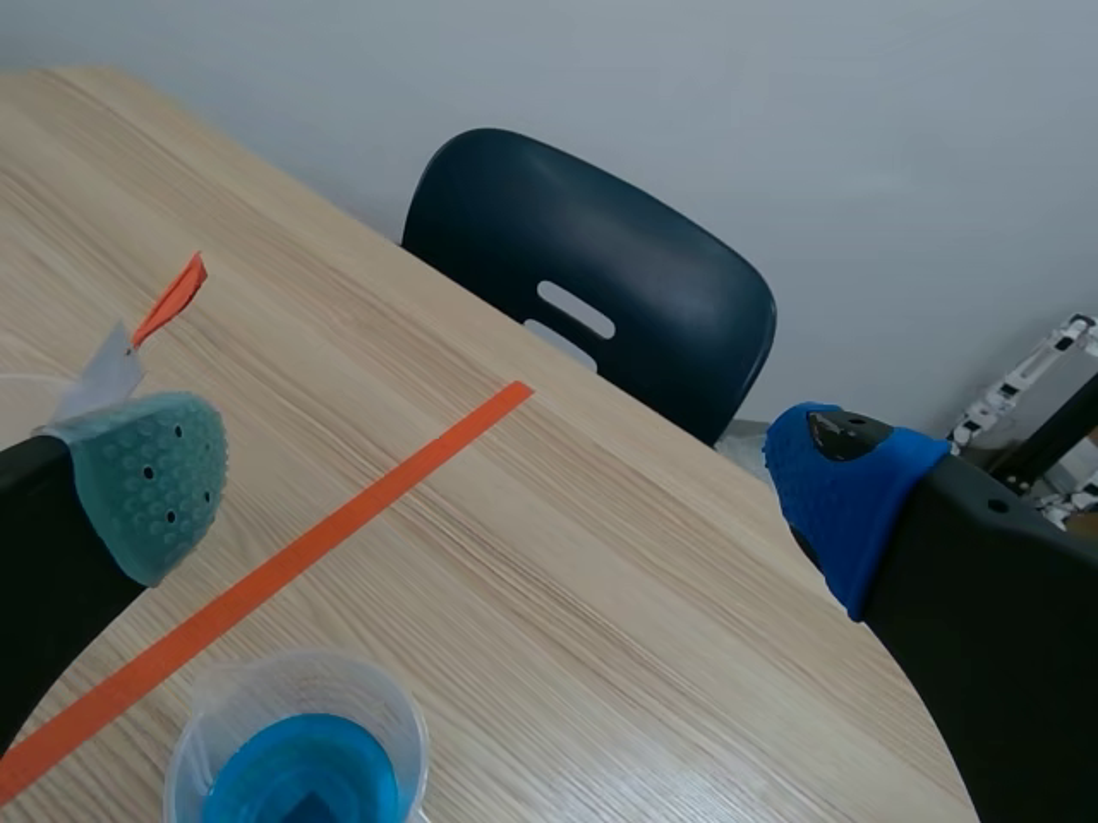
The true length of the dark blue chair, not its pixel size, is 42.8cm.
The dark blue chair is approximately 18.4cm in width.
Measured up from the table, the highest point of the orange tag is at 17.2cm.
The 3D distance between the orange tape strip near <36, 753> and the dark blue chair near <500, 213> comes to 62.8cm.
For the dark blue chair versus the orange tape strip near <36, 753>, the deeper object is the dark blue chair.
